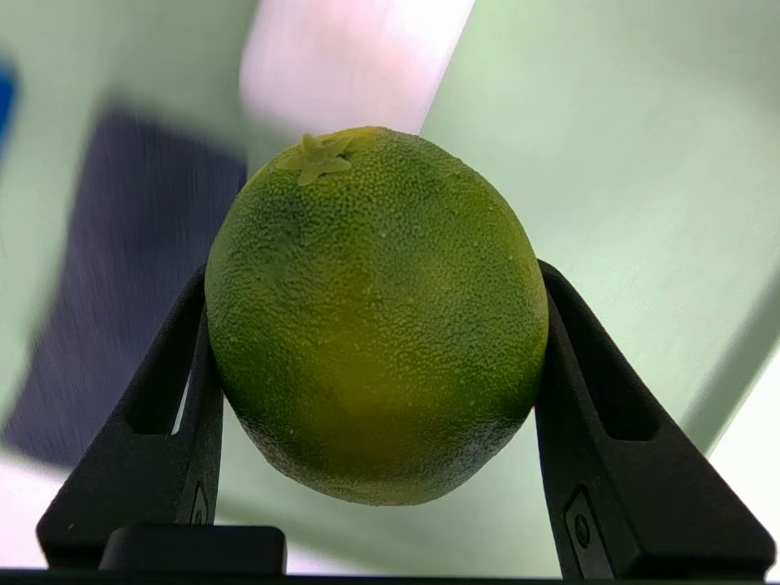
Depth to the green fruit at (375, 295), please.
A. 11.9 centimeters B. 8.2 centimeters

B

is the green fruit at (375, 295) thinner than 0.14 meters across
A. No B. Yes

B

